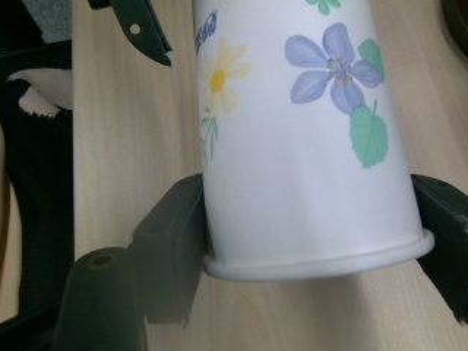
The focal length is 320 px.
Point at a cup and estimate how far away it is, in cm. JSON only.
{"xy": [312, 209], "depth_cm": 5.6}
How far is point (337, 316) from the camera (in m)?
0.136
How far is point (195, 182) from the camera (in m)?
0.083
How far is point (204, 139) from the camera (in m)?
0.070
